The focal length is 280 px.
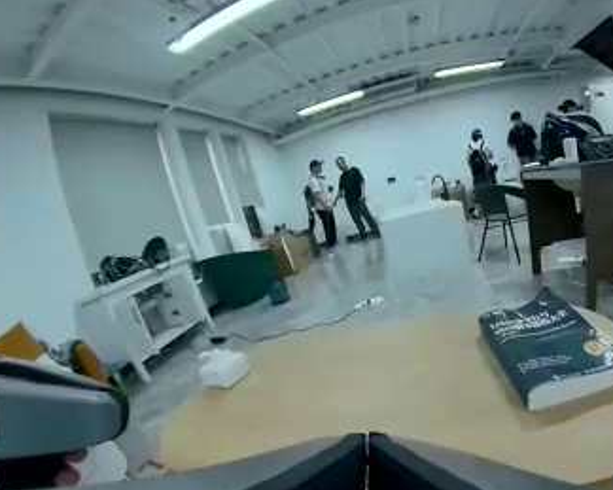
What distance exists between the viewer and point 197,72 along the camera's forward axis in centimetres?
333.5

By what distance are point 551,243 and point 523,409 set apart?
184.0cm

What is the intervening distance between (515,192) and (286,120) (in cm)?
442.8

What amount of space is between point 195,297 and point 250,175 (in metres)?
3.24

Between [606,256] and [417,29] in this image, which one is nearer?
[606,256]

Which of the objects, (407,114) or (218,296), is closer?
(218,296)

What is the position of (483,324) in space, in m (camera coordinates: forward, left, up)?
(0.473, -0.345, -0.151)

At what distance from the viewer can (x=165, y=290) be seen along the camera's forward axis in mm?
2511

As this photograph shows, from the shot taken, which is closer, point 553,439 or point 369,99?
point 553,439

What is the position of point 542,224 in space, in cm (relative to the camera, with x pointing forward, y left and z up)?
(149.9, -153.4, 19.5)

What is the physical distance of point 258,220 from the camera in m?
5.01

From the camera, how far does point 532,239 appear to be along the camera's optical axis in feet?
5.10

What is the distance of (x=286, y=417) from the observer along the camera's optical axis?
47.1cm

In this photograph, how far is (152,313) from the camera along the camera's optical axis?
104.53 inches

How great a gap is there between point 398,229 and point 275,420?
2.17 m

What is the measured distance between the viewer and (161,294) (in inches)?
99.90

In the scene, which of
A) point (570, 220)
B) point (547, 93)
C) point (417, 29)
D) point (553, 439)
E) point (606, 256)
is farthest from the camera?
point (547, 93)

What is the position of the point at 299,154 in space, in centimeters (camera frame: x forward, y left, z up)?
(544.4, 15.2, 171.7)

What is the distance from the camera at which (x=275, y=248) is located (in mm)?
4351

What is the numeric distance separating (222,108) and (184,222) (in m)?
1.97

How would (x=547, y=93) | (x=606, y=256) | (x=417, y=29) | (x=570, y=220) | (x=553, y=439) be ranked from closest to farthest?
(x=553, y=439)
(x=606, y=256)
(x=570, y=220)
(x=417, y=29)
(x=547, y=93)

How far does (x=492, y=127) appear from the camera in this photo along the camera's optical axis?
4.25 meters

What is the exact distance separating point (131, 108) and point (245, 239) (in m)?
2.36
